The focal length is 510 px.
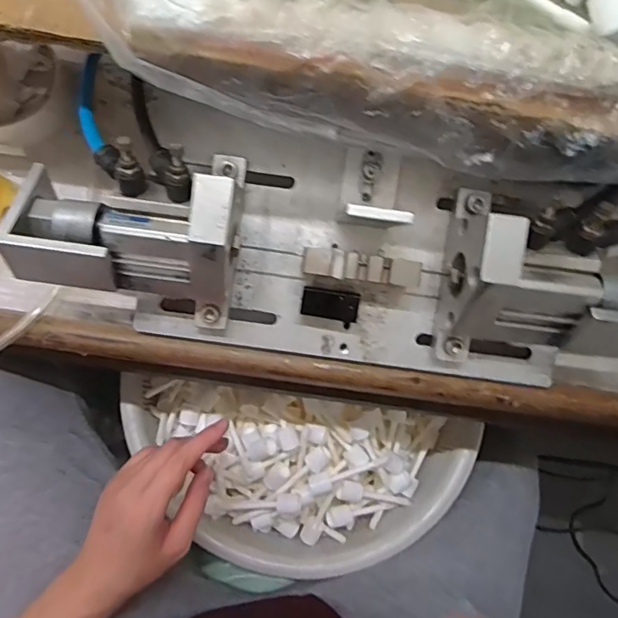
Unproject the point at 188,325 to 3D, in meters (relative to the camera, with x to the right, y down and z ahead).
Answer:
(-0.082, 0.010, 0.340)

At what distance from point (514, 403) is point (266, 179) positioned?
225 mm

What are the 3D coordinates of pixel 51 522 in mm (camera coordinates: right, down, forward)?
(-204, 168, 404)

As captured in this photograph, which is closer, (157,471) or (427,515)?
(157,471)

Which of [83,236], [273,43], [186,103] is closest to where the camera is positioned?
[273,43]

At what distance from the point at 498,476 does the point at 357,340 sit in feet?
0.980

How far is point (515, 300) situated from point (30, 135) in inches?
13.80

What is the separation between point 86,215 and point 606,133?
270 mm

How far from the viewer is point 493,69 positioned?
0.230 m

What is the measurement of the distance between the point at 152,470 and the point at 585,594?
40.35 inches

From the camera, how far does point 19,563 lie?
0.386 meters

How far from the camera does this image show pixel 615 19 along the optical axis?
244mm

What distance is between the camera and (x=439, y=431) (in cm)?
56.4

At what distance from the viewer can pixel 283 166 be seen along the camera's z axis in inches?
12.90

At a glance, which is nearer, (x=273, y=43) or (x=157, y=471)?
(x=273, y=43)

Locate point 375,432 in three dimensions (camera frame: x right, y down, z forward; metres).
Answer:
(0.064, 0.120, 0.514)

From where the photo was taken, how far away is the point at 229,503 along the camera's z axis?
0.506m

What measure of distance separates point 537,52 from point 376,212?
0.103 meters

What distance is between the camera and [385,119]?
9.22 inches

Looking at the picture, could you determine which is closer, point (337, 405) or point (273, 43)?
point (273, 43)

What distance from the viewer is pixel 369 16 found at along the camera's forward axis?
0.226m

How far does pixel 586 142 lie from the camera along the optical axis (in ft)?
0.788

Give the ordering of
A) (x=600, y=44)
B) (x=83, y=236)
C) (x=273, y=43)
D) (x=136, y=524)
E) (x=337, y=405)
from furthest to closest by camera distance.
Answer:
(x=337, y=405) > (x=136, y=524) > (x=83, y=236) > (x=600, y=44) > (x=273, y=43)
